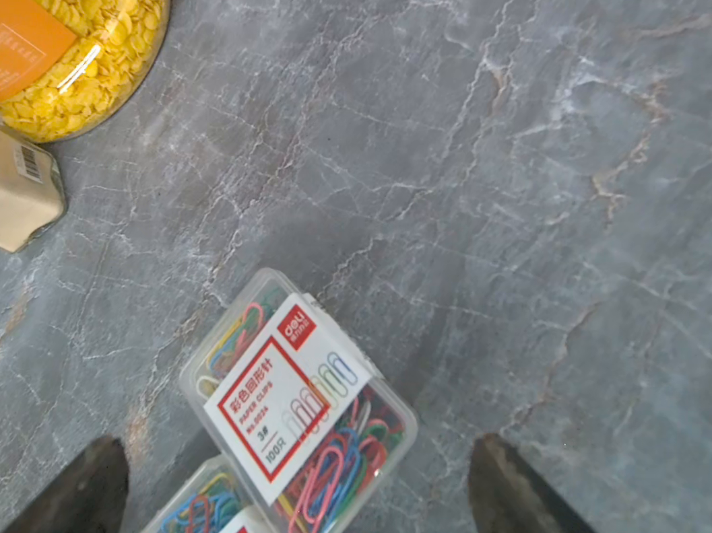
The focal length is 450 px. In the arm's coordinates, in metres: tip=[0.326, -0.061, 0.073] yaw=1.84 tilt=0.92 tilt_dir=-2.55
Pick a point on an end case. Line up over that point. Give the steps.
End case: at (297, 412)
Going straight down, the gripper lands at: (356, 443)
Error right in the picture ≈ -0.017 m
Error up in the picture ≈ 0.008 m
Picture right, in the arm's axes = (cos(yaw), sin(yaw)) = (cos(1.84), sin(1.84)) = (-0.266, 0.964)
Picture up, in the arm's axes = (-sin(yaw), cos(yaw)) = (-0.964, -0.266)
Move = error right · picture right + error up · picture up = -0.017 · (-0.266, 0.964) + 0.008 · (-0.964, -0.266) = (-0.003, -0.019) m
Target = tip + move = (0.326, -0.061) + (-0.003, -0.019) = (0.323, -0.080) m
Distance to move = √((-0.003)² + (-0.019)²) = 0.019 m
Lined up already (within 0.02 m)? 0.019 < 0.02, so yes
